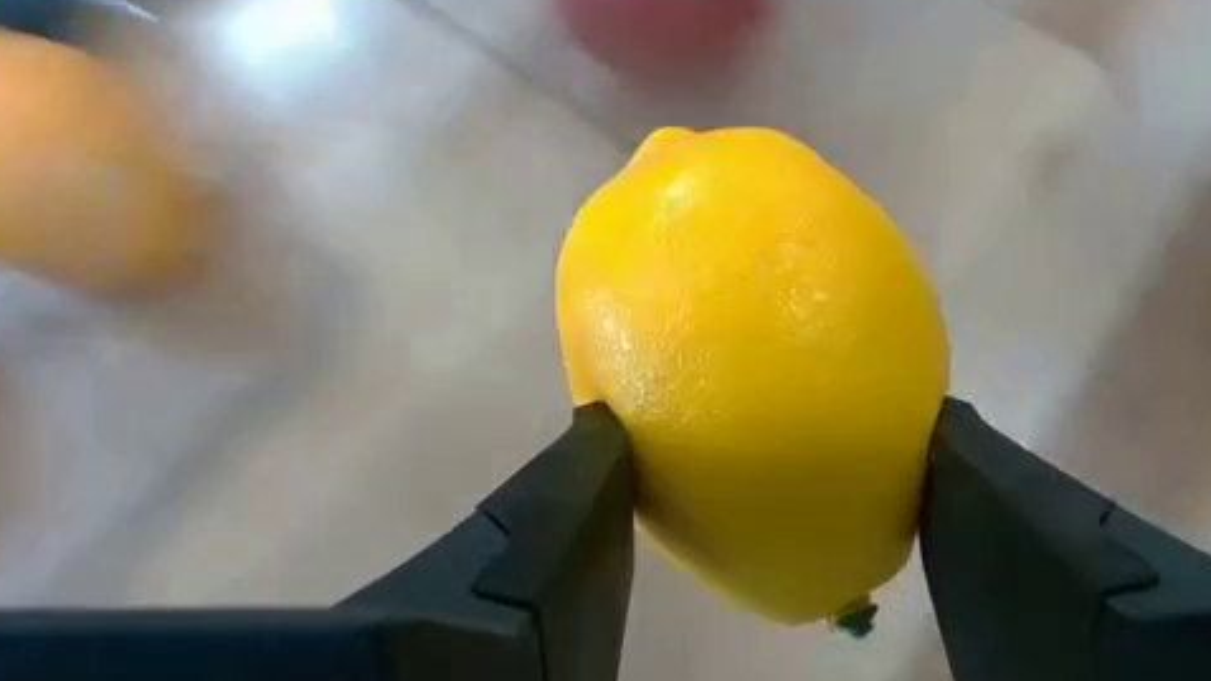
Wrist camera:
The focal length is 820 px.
The lemon near (753, 335) stays where it is. Does the round yellow-orange lemon-shaped fruit near (39, 163) need to be moved left or right to reach it?
right
Looking at the gripper camera image, is the lemon near (753, 335) wider than 3 centimeters? True or false?
true
Say whether the lemon near (753, 335) appears up or down from the round yellow-orange lemon-shaped fruit near (39, 163) in the image.
down
